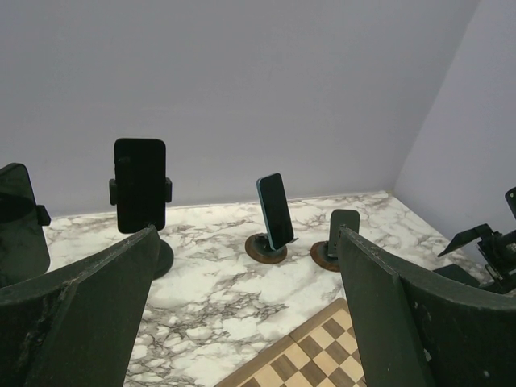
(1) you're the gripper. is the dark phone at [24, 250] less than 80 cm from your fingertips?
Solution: Yes.
